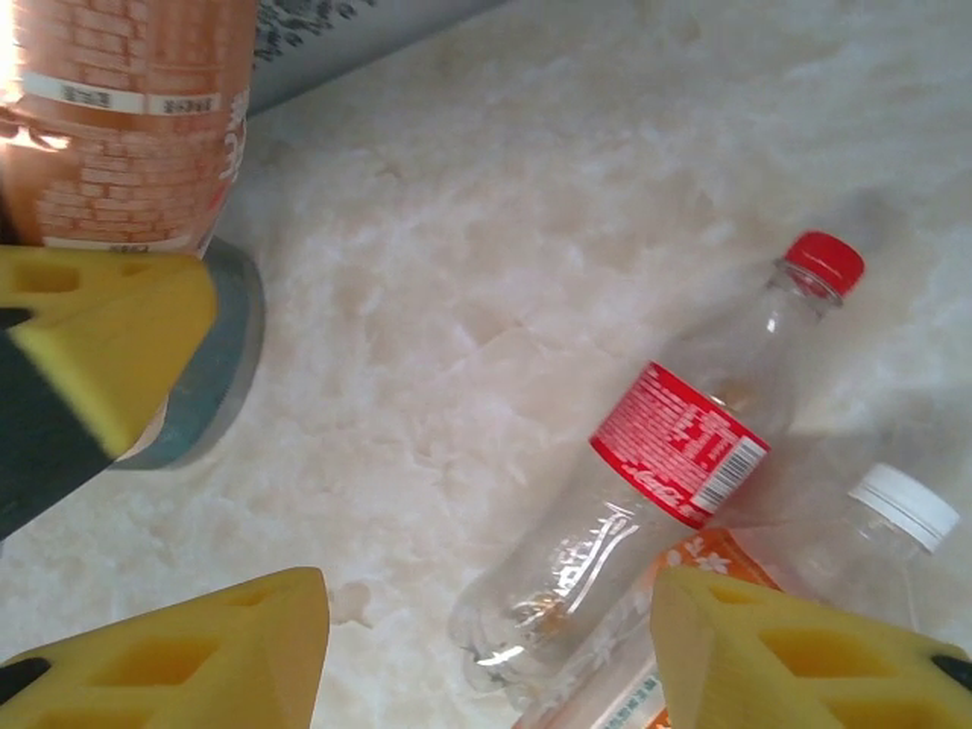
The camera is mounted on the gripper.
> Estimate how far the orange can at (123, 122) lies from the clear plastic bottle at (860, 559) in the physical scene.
My estimate is 11.2 inches.
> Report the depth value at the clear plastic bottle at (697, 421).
The camera is 9.2 inches from the clear plastic bottle at (697, 421).
